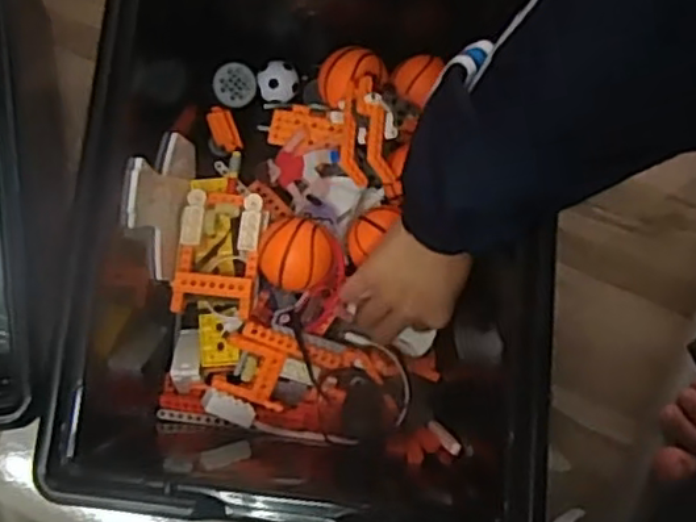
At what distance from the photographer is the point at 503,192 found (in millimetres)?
465

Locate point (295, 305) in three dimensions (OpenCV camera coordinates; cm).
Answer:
(-4.4, 3.7, 66.6)

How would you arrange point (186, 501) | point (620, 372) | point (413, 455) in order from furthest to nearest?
point (620, 372)
point (413, 455)
point (186, 501)

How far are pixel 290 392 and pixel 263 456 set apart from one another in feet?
0.196

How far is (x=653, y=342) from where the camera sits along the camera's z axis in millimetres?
710

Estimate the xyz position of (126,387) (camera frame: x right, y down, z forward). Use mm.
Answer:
(-192, 109, 686)

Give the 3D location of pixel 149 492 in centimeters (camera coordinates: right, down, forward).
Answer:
(-11.9, 13.8, 48.0)

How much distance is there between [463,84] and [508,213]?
0.269 feet

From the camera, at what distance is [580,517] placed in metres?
0.698

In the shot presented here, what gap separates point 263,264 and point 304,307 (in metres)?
0.054

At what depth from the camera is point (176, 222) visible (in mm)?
657

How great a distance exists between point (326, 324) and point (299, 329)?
0.023 m

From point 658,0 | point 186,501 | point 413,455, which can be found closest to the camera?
point 658,0

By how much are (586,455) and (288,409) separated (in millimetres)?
255

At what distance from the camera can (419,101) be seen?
0.679 metres

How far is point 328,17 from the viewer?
2.371 feet

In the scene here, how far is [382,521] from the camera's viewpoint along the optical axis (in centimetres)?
48.0

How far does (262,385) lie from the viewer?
2.134 feet

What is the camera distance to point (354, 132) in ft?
2.197

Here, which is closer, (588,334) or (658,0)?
(658,0)

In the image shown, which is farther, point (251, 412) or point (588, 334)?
point (588, 334)

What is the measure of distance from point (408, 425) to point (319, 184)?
21.7 cm
